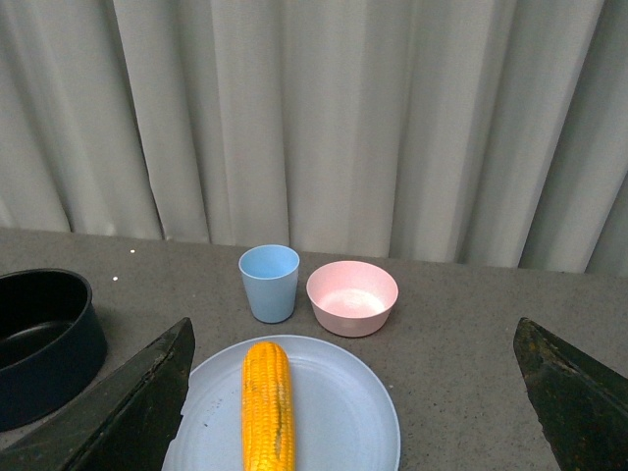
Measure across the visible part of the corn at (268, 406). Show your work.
Actual size ≈ 4.7 cm
Endpoints: (241, 406), (292, 406)
Size in pixels = 292 - 241 = 51 px
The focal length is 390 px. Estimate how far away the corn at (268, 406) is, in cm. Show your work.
Depth = focal length · actual size / size in pixels = 390 · 4.7 / 51 = 35.9 cm
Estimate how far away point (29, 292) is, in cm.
48.0
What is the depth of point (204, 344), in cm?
48.8
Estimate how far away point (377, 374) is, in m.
0.446
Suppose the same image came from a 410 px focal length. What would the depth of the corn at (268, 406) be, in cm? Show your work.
Depth = focal length · actual size / size in pixels = 410 · 4.7 / 51 = 37.8 cm
